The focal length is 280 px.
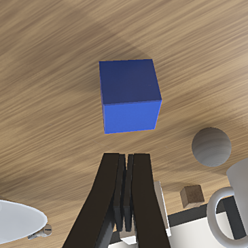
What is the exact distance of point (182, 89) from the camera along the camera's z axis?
17.4 cm

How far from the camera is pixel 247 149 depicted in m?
0.277

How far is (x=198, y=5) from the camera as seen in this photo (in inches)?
4.73

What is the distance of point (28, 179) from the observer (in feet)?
0.869

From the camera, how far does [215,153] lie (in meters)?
0.203

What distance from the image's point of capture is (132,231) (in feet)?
0.984

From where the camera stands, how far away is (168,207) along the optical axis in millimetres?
432

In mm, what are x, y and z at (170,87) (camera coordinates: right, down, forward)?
(29, -22, 171)

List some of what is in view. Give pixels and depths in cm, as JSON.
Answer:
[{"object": "ball", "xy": [211, 147], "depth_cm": 20.3}, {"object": "cube", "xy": [129, 95], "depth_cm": 13.3}, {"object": "bolt", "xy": [42, 232], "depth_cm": 39.9}]

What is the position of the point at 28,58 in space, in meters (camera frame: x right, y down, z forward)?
(-0.045, -0.031, 0.138)

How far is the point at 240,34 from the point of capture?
0.454ft
